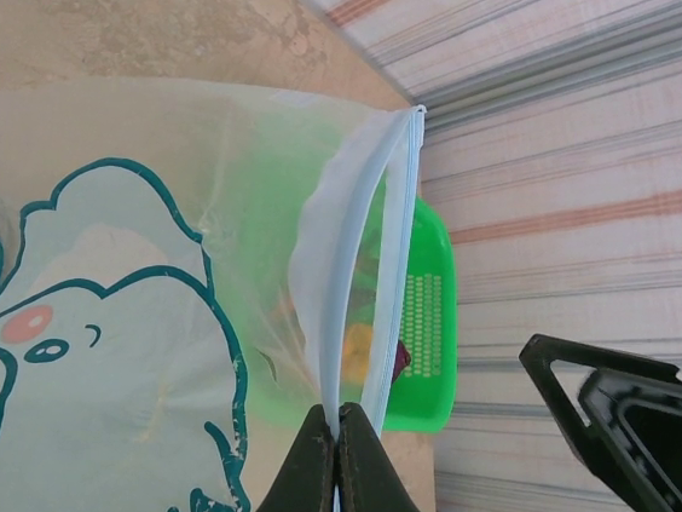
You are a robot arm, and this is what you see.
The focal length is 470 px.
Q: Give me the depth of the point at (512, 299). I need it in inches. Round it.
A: 31 inches
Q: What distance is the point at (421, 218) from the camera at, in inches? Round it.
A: 23 inches
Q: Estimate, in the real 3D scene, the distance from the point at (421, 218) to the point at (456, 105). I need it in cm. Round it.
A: 38 centimeters
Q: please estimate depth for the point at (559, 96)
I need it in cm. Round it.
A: 79 centimeters
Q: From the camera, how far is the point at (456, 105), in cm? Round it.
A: 88 centimeters
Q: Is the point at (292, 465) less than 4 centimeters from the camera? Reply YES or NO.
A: NO
